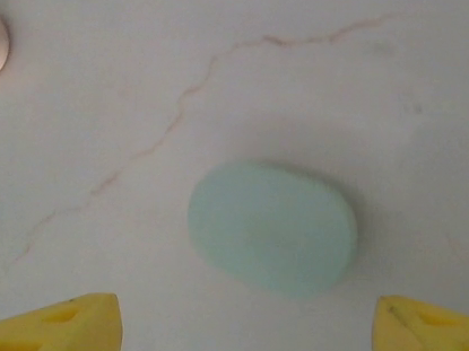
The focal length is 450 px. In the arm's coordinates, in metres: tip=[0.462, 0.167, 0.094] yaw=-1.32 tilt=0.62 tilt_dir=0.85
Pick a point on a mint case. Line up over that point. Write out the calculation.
Mint case: at (271, 227)
Spot straight below the gripper: (307, 266)
Gap right in the picture ≈ -0.011 m
Gap up in the picture ≈ 0.012 m
Picture right, in the arm's axes = (cos(yaw), sin(yaw)) = (cos(-1.32), sin(-1.32)) = (0.248, -0.969)
Picture up, in the arm's axes = (-sin(yaw), cos(yaw)) = (0.969, 0.248)
Move = gap right × picture right + gap up × picture up = -0.011 × (0.248, -0.969) + 0.012 × (0.969, 0.248) = (0.009, 0.014) m
New position = tip + move = (0.462, 0.167) + (0.009, 0.014) = (0.471, 0.181) m
Distance to move = √(0.009² + 0.014²) = 0.017 m
Lined up before the move (within 0.02 m)? 0.017 < 0.02, so yes
